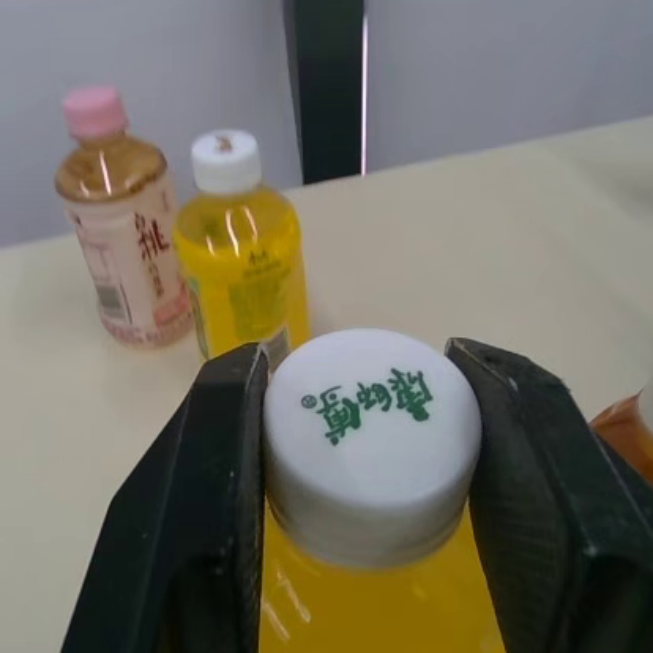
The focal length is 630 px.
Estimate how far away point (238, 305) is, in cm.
28.9
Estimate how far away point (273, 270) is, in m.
0.283
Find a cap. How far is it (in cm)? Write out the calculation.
Location: (371, 414)
Edges: (372, 330), (372, 567)
Apparent size = 567 − 330 = 237 px
Real size ≈ 3.3 cm
Depth = focal length × real size ÷ apparent size = 630 × 3.3 ÷ 237 = 8.8 cm
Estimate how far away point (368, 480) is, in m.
0.076
